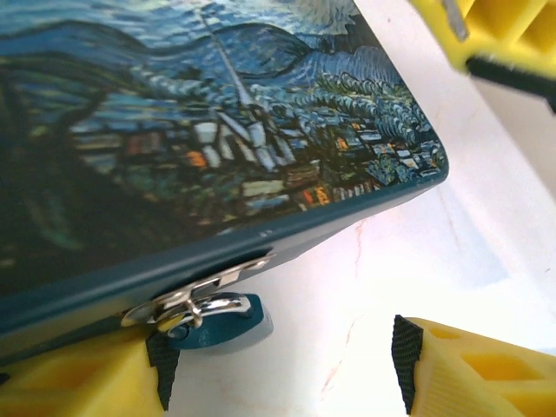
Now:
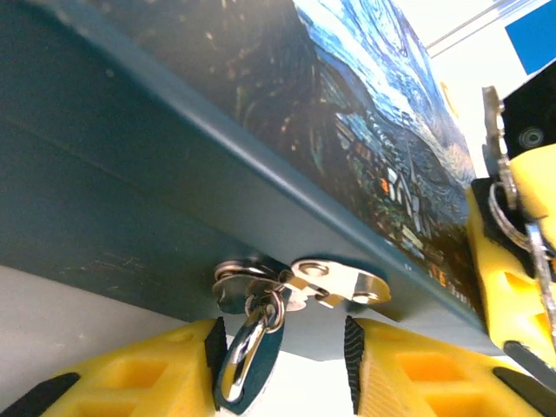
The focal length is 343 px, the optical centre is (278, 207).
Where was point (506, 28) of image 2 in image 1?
out of view
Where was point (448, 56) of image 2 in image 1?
out of view
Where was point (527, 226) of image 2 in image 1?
out of view
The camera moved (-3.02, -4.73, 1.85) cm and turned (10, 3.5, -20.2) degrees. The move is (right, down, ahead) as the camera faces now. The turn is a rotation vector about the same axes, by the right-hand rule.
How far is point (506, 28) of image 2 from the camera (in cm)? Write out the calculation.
Match in image 1: out of view, so can't triangulate
Estimated depth ~ 56.3 cm
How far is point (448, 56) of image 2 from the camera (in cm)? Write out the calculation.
Match in image 1: out of view, so can't triangulate
Estimated depth ~ 61.8 cm
